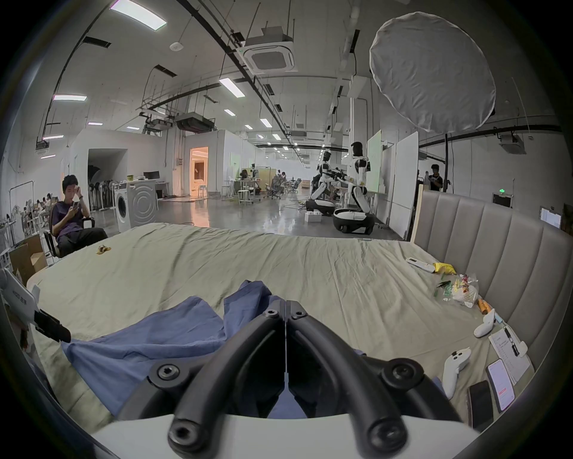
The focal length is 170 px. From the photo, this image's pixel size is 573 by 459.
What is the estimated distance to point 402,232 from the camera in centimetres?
242.9

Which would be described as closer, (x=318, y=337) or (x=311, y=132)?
(x=318, y=337)

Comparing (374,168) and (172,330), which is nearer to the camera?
(172,330)

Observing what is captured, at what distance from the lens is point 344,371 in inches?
1.83

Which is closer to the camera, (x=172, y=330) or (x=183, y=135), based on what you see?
(x=172, y=330)

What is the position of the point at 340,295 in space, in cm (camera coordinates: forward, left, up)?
(46.0, -15.8, -19.4)

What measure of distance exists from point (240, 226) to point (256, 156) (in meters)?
5.298

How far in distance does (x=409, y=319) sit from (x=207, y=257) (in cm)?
73.9

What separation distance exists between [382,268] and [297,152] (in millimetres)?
7148

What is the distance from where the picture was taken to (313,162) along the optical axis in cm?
693.0

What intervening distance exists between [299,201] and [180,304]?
571.0cm

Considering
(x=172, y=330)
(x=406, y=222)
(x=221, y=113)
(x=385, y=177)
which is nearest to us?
(x=172, y=330)

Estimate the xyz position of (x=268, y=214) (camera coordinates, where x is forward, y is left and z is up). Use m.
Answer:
(4.073, 0.434, 0.363)

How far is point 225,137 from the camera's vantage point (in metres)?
6.189

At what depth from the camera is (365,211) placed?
8.986 ft

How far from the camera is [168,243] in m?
0.740

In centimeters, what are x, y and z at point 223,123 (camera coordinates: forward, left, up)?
(648.3, 293.4, 489.1)

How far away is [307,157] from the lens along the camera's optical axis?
6.920 m

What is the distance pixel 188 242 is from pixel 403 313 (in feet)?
3.072

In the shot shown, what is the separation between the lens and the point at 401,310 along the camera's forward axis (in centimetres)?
37.2

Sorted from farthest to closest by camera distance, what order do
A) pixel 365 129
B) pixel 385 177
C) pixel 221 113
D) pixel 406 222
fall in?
1. pixel 221 113
2. pixel 365 129
3. pixel 385 177
4. pixel 406 222

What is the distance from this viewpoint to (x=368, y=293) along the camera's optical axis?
1.528 ft

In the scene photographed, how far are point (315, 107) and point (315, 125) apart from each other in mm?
869
